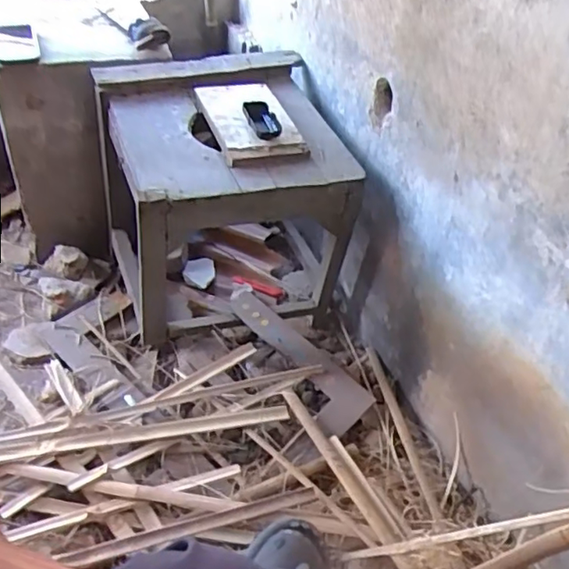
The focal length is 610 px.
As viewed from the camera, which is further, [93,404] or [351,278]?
[351,278]

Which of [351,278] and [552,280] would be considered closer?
[552,280]

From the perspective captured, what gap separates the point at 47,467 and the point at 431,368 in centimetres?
72.3

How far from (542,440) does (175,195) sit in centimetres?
71.0

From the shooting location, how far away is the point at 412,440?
120.7 cm

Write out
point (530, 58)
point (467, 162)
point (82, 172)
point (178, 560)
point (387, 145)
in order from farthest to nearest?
point (82, 172), point (387, 145), point (467, 162), point (530, 58), point (178, 560)

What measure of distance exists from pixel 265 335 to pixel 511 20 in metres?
0.761

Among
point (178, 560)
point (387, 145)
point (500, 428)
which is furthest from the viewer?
point (387, 145)

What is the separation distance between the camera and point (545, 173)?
0.823 m

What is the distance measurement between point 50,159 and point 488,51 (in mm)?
970

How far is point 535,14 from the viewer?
78.9cm

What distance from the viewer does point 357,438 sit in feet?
3.955

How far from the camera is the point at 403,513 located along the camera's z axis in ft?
3.375

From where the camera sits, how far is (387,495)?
1.082 meters

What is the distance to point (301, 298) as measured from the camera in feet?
4.757

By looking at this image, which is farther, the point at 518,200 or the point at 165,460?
the point at 165,460

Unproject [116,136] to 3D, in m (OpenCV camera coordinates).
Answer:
(-0.319, -0.281, 1.158)

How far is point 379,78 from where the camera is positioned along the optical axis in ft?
3.636

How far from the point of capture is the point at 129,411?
112.6 centimetres

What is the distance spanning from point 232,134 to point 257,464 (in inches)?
24.46

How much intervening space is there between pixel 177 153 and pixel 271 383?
0.492 meters

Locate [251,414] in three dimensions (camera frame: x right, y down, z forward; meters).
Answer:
(-0.063, 0.250, 1.163)

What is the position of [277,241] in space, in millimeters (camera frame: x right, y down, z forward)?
(-18, -109, 1540)
